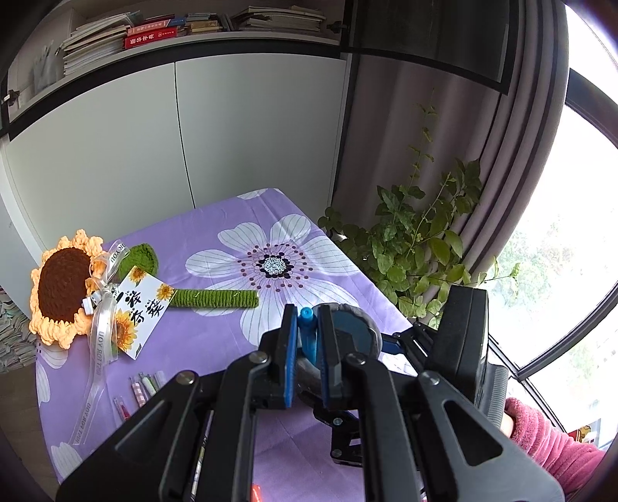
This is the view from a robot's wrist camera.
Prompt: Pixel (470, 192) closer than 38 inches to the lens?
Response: yes

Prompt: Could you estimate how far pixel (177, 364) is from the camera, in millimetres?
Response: 225 millimetres

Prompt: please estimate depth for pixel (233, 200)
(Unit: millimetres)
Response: 463 millimetres

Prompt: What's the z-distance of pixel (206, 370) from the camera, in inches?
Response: 8.9 inches

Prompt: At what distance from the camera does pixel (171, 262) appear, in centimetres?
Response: 33.3 centimetres

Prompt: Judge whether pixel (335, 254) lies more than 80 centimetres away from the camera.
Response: no

